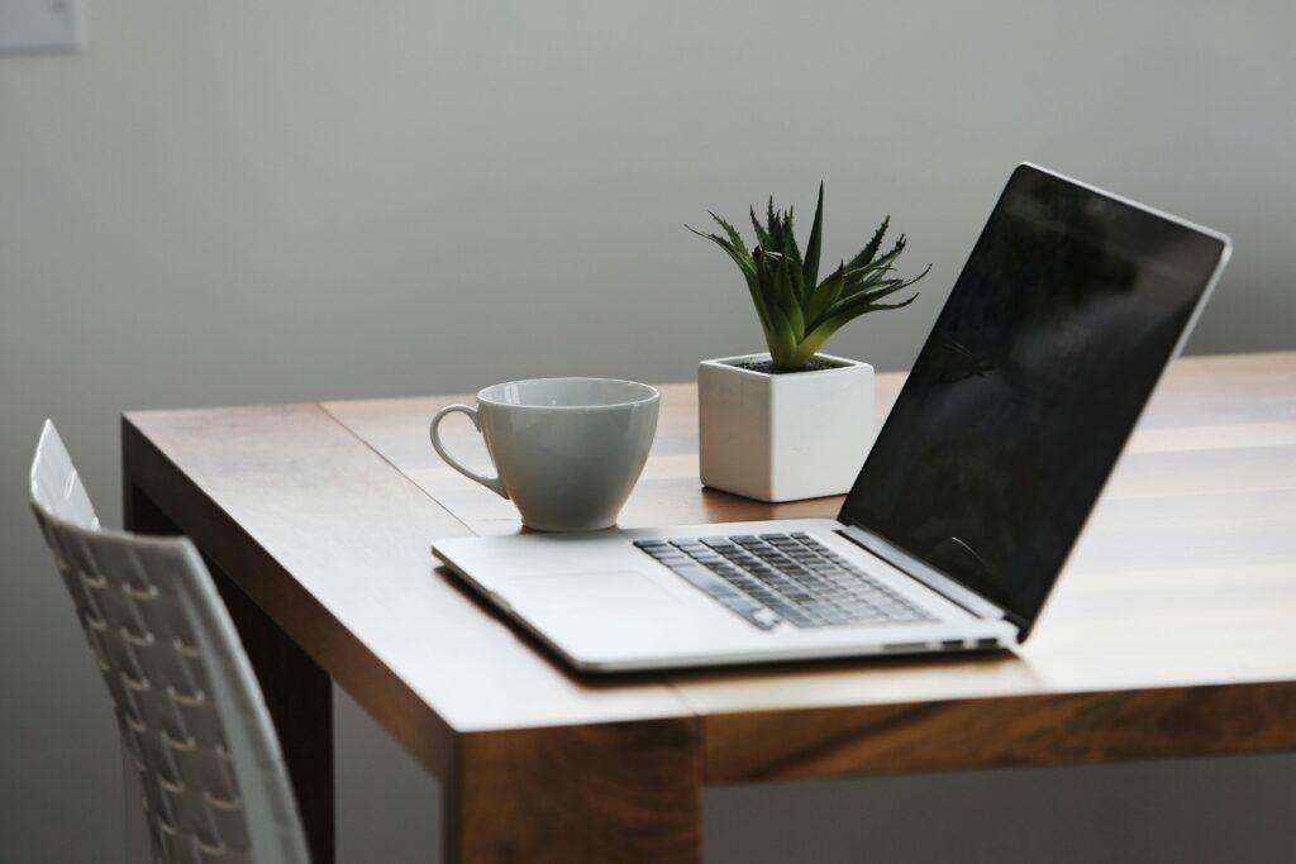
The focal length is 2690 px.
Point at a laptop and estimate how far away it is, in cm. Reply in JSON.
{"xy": [919, 482], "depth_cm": 131.5}
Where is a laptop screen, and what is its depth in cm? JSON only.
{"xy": [1030, 387], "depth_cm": 126.0}
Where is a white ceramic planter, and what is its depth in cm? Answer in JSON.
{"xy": [785, 428], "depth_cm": 143.3}
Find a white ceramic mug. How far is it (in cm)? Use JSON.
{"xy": [561, 445], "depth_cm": 135.3}
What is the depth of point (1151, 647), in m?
1.166
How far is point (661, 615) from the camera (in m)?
1.178
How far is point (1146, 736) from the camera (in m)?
1.113
